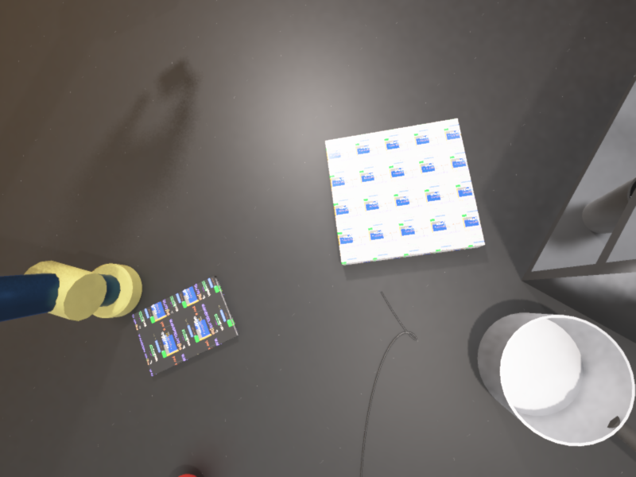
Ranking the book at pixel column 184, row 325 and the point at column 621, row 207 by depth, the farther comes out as the book at pixel column 184, row 325.
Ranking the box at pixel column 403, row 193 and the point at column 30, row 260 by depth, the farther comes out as the point at column 30, row 260.
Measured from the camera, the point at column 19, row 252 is sixty-nine centimetres away.
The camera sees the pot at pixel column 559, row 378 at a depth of fifty-three centimetres.
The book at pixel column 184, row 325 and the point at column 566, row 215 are seventy-one centimetres apart.
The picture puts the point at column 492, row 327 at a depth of fifty-four centimetres.
